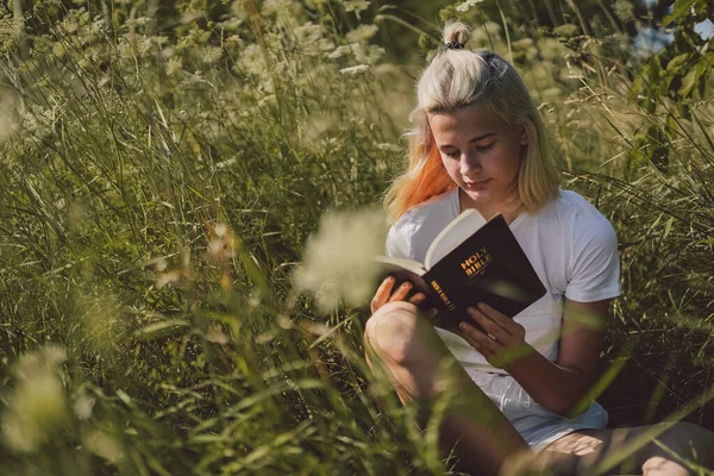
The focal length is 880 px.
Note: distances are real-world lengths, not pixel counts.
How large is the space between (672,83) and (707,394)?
863 millimetres

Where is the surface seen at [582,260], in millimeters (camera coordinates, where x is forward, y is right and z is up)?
(2084, 535, -52)

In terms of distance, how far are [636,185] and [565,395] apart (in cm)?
83

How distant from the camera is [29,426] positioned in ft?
3.88

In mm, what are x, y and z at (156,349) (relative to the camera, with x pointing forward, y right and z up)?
(2170, -495, -275)

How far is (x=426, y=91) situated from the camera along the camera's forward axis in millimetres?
2166

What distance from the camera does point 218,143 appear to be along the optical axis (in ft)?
9.60

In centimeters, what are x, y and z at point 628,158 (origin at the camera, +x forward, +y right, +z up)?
(255, 79, 23)

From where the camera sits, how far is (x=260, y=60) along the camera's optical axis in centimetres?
307

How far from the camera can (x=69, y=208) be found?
230 centimetres

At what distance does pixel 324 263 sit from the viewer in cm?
162

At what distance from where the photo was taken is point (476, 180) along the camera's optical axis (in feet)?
6.89

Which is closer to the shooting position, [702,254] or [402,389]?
[402,389]

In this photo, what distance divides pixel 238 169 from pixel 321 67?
611 millimetres

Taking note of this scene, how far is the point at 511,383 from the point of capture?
2.14 metres

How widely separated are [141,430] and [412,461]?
57 centimetres

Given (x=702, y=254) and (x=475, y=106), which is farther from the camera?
(x=702, y=254)

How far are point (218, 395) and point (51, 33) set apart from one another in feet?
4.02

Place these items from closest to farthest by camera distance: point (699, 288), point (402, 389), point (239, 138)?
point (402, 389)
point (699, 288)
point (239, 138)

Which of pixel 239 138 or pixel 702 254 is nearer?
pixel 702 254

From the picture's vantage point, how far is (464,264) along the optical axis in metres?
1.81

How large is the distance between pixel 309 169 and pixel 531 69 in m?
1.19

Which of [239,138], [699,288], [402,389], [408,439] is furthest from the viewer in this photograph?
[239,138]
